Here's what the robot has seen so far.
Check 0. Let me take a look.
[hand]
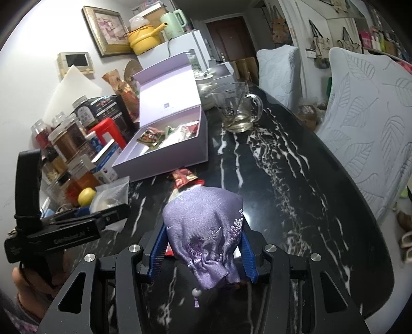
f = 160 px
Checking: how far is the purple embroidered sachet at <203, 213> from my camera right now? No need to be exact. 97 mm
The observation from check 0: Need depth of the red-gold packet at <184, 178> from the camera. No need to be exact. 281 mm
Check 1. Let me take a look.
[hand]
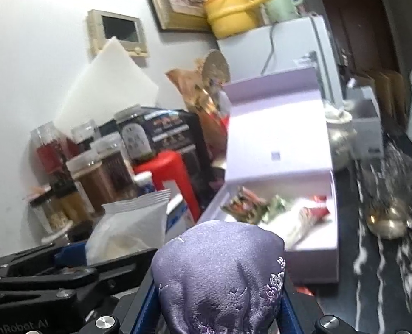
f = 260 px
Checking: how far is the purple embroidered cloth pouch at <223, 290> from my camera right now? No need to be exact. 86 mm
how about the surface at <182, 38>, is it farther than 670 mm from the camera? yep
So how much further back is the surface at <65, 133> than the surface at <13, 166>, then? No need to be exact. 98 mm
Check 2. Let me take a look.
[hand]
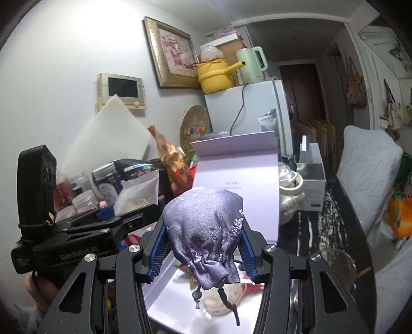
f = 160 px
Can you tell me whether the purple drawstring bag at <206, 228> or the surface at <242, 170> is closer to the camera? the purple drawstring bag at <206, 228>
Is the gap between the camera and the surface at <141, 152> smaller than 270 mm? nope
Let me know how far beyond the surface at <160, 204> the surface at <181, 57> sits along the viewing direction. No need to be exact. 382 mm
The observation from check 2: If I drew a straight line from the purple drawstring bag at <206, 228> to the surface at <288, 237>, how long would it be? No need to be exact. 353 mm
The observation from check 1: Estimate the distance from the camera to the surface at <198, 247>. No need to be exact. 106 mm
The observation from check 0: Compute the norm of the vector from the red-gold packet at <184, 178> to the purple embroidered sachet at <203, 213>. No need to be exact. 187 mm
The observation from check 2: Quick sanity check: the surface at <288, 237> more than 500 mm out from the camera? nope
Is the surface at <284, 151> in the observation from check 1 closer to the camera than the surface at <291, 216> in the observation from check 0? nope
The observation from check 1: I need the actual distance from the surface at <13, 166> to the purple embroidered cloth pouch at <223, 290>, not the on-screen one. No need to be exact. 526 mm
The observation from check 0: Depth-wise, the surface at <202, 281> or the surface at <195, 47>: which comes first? the surface at <202, 281>
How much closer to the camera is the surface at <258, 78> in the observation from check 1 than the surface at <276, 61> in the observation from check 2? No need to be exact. 1989 mm
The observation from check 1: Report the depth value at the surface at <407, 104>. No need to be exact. 1010 mm
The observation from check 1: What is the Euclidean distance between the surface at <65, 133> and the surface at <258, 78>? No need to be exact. 455 mm
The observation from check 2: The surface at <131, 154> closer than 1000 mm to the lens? yep
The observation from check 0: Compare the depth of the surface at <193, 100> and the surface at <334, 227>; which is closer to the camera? the surface at <334, 227>
